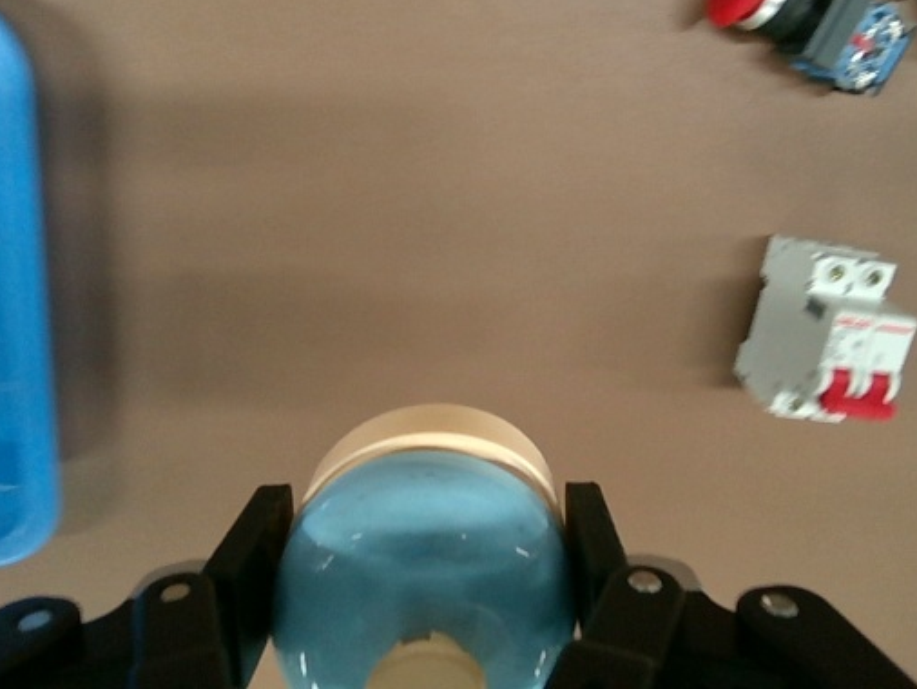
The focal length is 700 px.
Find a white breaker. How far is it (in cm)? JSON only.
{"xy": [825, 349], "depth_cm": 28.5}
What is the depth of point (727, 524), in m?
0.385
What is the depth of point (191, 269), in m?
0.325
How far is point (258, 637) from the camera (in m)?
0.128
